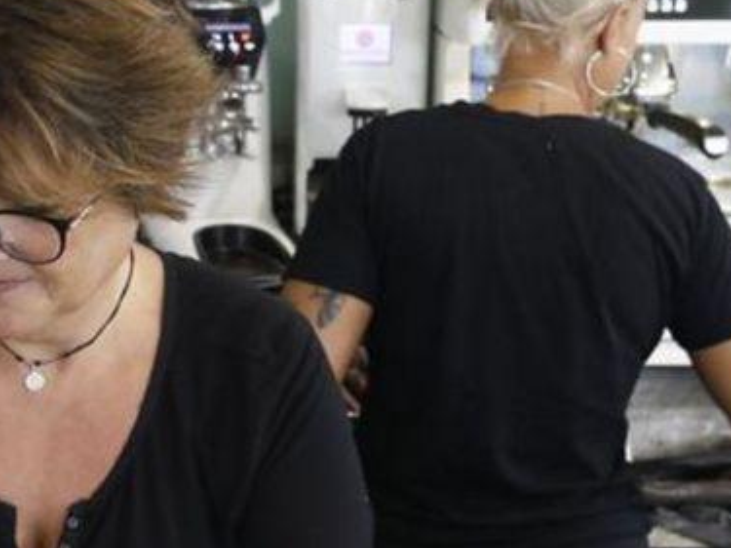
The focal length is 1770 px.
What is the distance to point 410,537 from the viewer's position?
81.4 inches

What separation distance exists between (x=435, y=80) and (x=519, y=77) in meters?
0.86

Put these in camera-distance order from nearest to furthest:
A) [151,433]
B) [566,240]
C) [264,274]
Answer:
1. [151,433]
2. [566,240]
3. [264,274]

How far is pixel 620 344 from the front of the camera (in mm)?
2012

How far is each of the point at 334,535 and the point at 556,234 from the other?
2.02ft

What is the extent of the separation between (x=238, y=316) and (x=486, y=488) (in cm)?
63

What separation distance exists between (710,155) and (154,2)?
58.7 inches

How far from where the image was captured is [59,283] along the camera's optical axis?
135cm

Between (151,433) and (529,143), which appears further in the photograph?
(529,143)

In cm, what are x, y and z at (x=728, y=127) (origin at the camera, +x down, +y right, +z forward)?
(-24, 59, 298)

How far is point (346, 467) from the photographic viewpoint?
1481 millimetres

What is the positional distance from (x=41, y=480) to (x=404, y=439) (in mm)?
687

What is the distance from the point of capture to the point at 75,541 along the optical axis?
1.42m

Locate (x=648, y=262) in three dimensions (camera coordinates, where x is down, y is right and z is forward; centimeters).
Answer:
(-1, 31, 198)

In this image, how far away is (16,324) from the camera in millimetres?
1373

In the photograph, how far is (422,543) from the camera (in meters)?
2.06

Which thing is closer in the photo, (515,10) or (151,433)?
(151,433)

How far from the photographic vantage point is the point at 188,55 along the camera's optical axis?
1.36 m

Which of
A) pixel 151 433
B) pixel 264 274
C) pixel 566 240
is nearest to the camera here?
pixel 151 433

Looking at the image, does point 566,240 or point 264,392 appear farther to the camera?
point 566,240

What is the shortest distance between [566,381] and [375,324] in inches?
8.8

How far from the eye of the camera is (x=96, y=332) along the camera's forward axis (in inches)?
57.4

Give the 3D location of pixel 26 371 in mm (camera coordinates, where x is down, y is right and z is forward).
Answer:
(81, -283, 1460)
